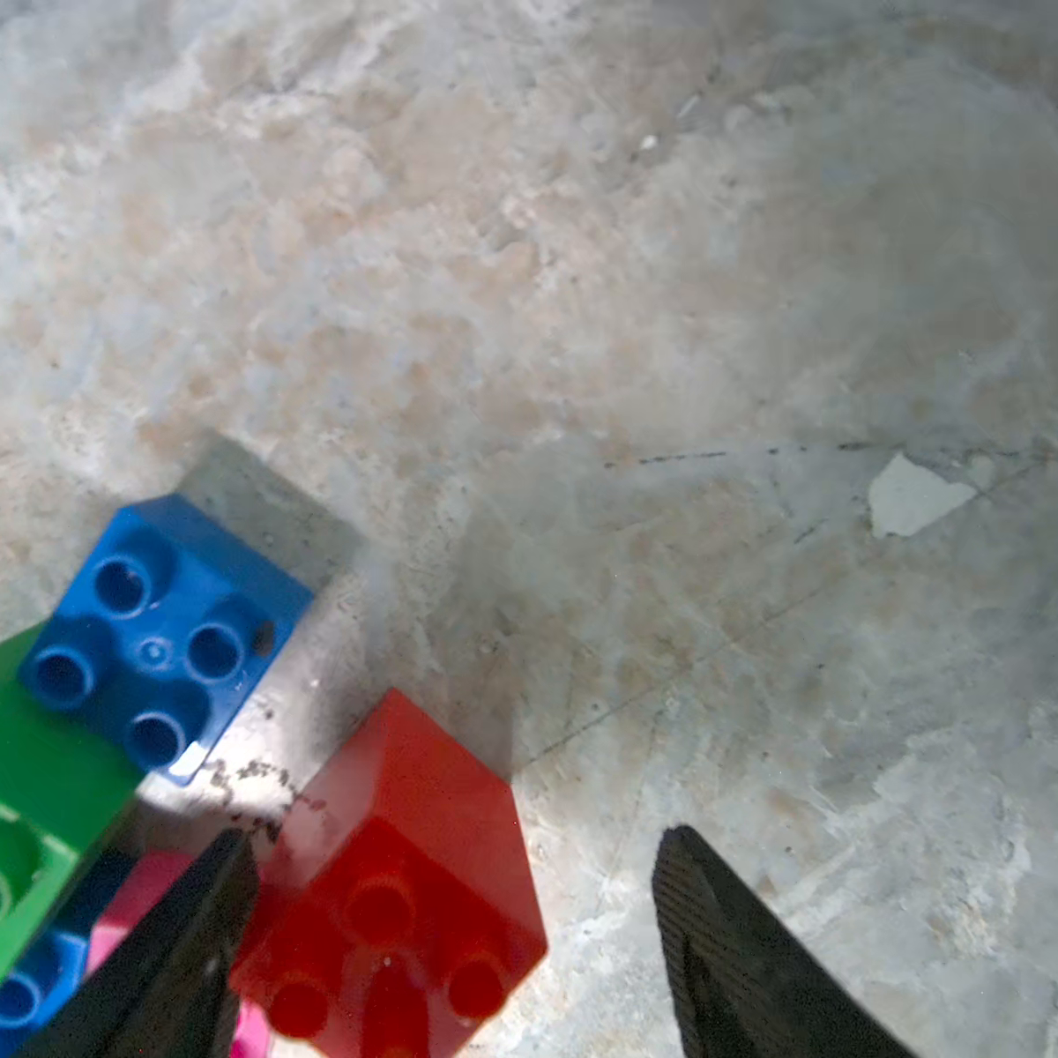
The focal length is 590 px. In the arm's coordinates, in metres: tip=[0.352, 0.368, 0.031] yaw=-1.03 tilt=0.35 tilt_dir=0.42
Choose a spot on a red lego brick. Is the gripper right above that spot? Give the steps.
Red lego brick: pixel (394, 938)
Where the gripper would land: (446, 862)
Gap right in the image ≈ -0.007 m
Gap up in the image ≈ 0.003 m
Image right, in the arm's axes = (cos(yaw), sin(yaw)) = (cos(-1.03), sin(-1.03)) = (0.515, -0.857)
Image up, in the arm's axes = (-sin(yaw), cos(yaw)) = (0.857, 0.515)
Move = gap right × image right + gap up × image up = -0.007 × (0.515, -0.857) + 0.003 × (0.857, 0.515) = (-0.001, 0.008) m
New position = tip + move = (0.352, 0.368) + (-0.001, 0.008) = (0.351, 0.376) m
Length of the move = √((-0.001)² + 0.008²) = 0.008 m
Lined up (within 0.02 m)? 0.008 < 0.02, so yes
